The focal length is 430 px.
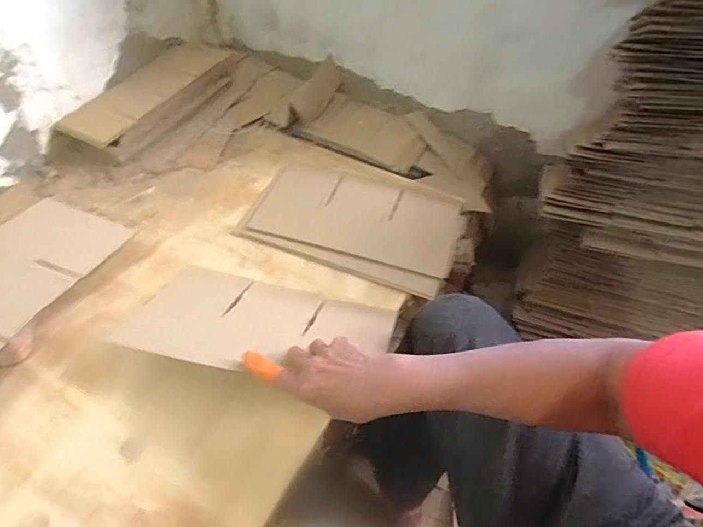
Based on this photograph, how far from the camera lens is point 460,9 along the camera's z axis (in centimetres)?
86.2

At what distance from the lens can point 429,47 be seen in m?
0.936

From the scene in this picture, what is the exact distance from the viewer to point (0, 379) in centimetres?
56.8

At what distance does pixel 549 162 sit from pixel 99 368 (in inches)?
37.94

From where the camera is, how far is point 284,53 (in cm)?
108.5

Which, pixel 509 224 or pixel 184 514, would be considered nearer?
pixel 184 514

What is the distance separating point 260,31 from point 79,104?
44.8 centimetres

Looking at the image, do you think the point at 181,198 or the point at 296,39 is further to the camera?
the point at 296,39

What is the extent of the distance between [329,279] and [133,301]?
305 mm

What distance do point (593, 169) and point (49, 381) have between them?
884 mm

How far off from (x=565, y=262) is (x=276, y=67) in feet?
2.754

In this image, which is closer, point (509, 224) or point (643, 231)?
point (643, 231)

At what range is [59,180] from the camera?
82.1cm

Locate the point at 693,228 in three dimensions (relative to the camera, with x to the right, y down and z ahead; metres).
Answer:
(0.565, -0.058, 0.711)

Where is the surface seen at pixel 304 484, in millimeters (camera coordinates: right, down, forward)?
(-83, 390, 758)

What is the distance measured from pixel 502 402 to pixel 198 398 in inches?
14.72

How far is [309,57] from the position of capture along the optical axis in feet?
3.478

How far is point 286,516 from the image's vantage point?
750 millimetres

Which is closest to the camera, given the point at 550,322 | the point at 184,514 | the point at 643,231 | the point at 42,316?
the point at 184,514

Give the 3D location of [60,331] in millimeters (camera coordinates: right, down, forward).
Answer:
(-420, 98, 622)

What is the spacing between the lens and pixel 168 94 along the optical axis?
36.76 inches

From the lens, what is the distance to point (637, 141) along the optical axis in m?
0.668

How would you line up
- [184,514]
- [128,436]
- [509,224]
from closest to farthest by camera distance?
[184,514]
[128,436]
[509,224]
